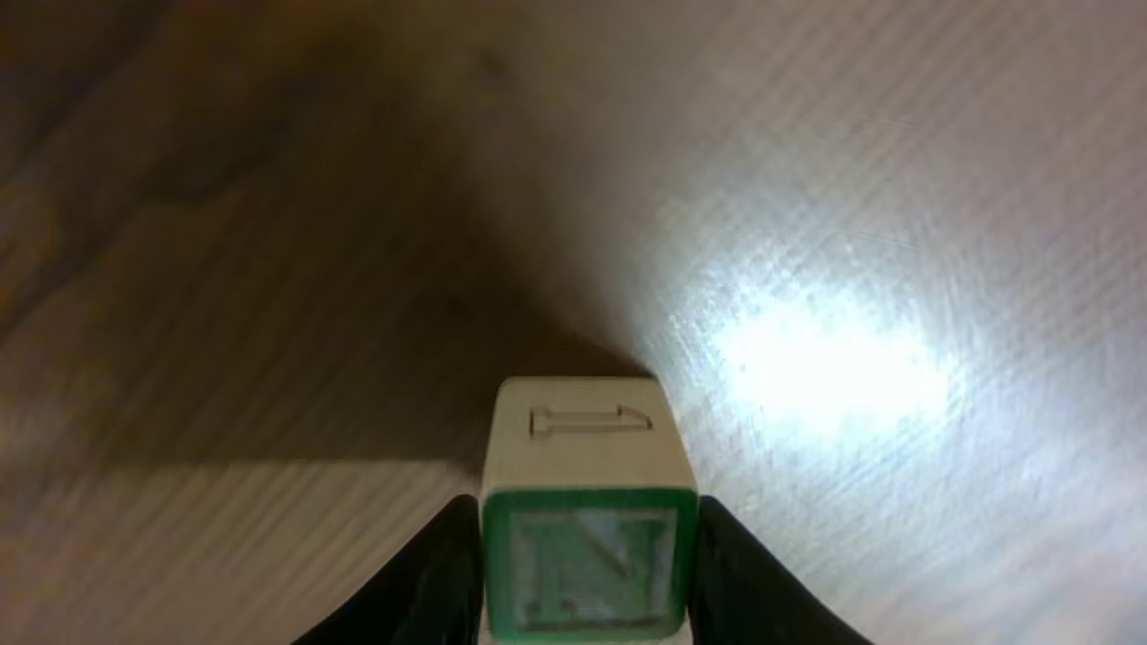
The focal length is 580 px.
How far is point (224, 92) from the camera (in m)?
0.085
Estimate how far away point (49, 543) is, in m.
0.113
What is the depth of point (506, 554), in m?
0.081
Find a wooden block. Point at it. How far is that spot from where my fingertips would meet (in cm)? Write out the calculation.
Where the fingertips would meet: pixel (571, 529), depth ≈ 9.5 cm
Wooden block: pixel (592, 484), depth ≈ 7.9 cm
Forward = object depth - fingertip depth = 7.9 - 9.5 = -1.6 cm
Right of the fingertips ≈ 0.3 cm
Down from the fingertips ≈ -1.2 cm
Total distance = √(forward² + right² + down²) = √((-1.6)² + 0.3² + (-1.2)²) = 2.0 cm
